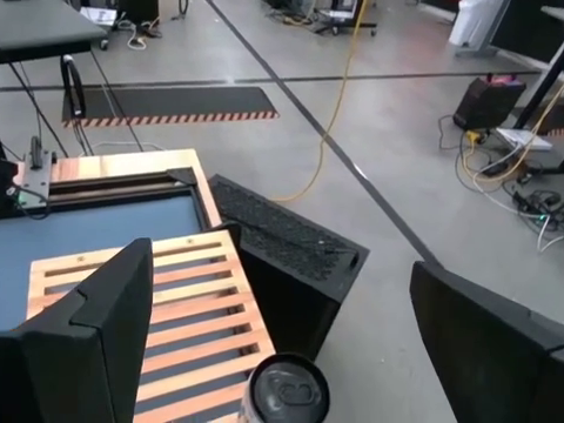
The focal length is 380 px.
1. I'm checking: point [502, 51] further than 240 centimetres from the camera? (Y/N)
Y.
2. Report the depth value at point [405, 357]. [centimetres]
159.0 centimetres.
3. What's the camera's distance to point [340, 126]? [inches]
118.5 inches.
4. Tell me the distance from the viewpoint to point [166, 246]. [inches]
20.4 inches.
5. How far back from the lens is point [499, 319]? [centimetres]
7.2 centimetres.
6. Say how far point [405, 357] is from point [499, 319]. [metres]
1.696 metres.
